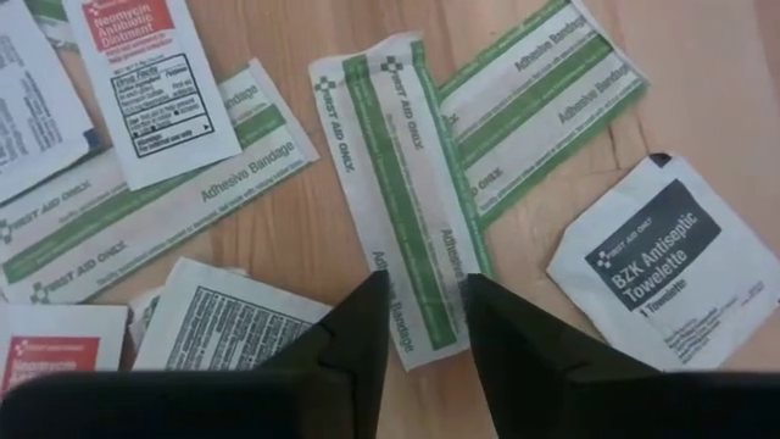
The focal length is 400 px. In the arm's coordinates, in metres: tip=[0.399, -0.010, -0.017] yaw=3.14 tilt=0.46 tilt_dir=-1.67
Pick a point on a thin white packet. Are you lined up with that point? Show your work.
Thin white packet: at (664, 267)
Where the gripper would land: (427, 287)
Gap right in the image: about 0.070 m
Gap up in the image: about 0.005 m
Image right, in the arm's axes = (cos(yaw), sin(yaw)) = (cos(3.14), sin(3.14)) = (-1.000, 0.002)
Image up, in the arm's axes = (-sin(yaw), cos(yaw)) = (-0.002, -1.000)
Move = gap right * image right + gap up * image up = 0.070 * (-1.000, 0.002) + 0.005 * (-0.002, -1.000) = (-0.070, -0.005) m
New position = tip + move = (0.399, -0.010) + (-0.070, -0.005) = (0.329, -0.015) m
Distance to move = sqrt((-0.070)^2 + (-0.005)^2) = 0.070 m
Lined up (within 0.02 m)? 0.070 >= 0.02, so no
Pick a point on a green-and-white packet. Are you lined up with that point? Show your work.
Green-and-white packet: at (410, 201)
Where the gripper would land: (427, 287)
Gap right in the image: about -0.005 m
Gap up in the image: about 0.024 m
Image right, in the arm's axes = (cos(yaw), sin(yaw)) = (cos(3.14), sin(3.14)) = (-1.000, 0.002)
Image up, in the arm's axes = (-sin(yaw), cos(yaw)) = (-0.002, -1.000)
Move = gap right * image right + gap up * image up = -0.005 * (-1.000, 0.002) + 0.024 * (-0.002, -1.000) = (0.005, -0.024) m
New position = tip + move = (0.399, -0.010) + (0.005, -0.024) = (0.404, -0.034) m
Distance to move = sqrt(0.005^2 + (-0.024)^2) = 0.025 m
Lined up (within 0.02 m)? 0.025 >= 0.02, so no
